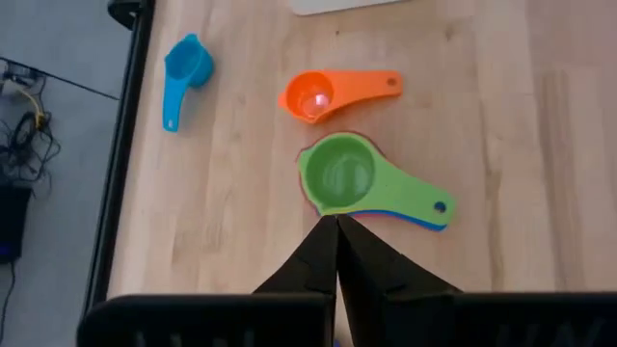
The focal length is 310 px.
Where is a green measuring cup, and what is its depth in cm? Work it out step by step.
Pixel: (354, 183)
Edges: (298, 168), (436, 187)
Span in the image = √((436 - 298)² + (187 - 168)²) = 139 px
Physical span ≈ 12.4 cm
Depth = focal length · physical span / span in the image = 310 · 12.4 / 139 = 27.7 cm
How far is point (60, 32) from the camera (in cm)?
230.0
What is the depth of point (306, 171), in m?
0.299
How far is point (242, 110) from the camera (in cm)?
42.3
